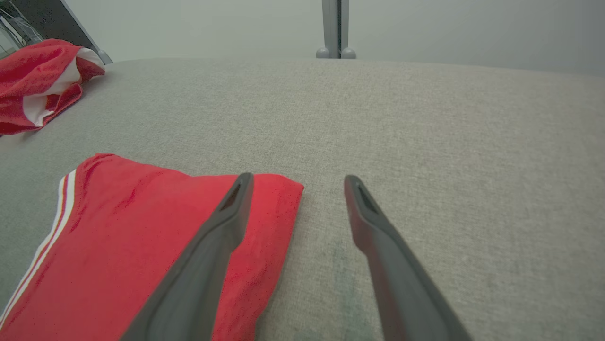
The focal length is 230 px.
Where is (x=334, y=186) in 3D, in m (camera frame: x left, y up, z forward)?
(-0.027, -0.015, 0.188)

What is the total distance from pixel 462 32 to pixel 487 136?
44.4cm

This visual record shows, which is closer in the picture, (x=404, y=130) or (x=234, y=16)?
(x=404, y=130)

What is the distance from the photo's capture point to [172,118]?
0.29 m

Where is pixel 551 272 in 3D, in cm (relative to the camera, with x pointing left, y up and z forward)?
(-15.1, -6.3, 13.0)

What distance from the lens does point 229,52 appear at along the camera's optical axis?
2.441 ft

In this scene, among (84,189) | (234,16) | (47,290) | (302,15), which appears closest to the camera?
(47,290)

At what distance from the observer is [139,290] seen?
5.67 inches

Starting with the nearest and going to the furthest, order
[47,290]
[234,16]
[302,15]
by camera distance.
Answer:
[47,290]
[302,15]
[234,16]

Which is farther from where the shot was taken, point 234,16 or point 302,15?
point 234,16

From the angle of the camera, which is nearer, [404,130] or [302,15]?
[404,130]

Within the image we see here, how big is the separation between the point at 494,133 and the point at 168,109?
1.209 feet

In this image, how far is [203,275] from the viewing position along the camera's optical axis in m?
0.06

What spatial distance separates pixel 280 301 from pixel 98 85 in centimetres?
50.9

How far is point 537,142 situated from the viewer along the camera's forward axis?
0.626 ft

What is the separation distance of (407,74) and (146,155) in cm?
32.7

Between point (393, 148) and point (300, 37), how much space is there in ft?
1.82

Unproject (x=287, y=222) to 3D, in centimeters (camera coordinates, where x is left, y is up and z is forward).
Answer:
(0.9, -3.6, 15.5)

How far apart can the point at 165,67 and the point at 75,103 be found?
15.8 cm

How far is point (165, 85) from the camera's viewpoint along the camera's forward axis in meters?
0.36

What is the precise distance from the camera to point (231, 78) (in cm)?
34.2

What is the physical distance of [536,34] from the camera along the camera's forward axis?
44.7 cm

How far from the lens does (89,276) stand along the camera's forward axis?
0.513 ft
